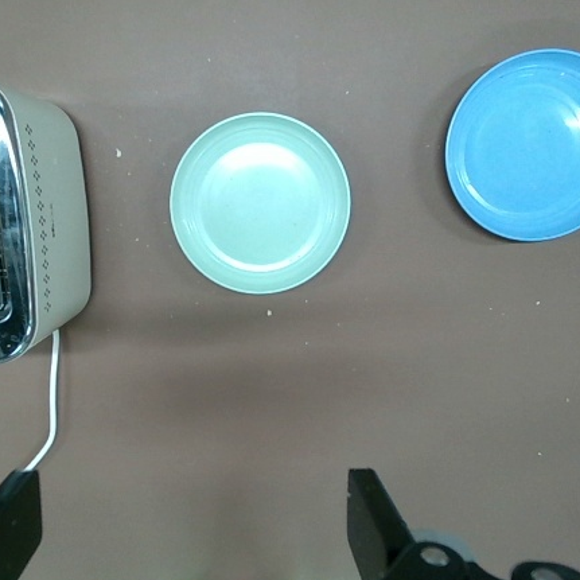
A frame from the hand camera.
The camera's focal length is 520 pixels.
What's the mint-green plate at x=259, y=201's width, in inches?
7.8 inches
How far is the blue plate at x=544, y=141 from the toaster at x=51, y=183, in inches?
20.3 inches
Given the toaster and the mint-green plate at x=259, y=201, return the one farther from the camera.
The mint-green plate
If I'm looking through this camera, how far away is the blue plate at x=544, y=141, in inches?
22.0 inches
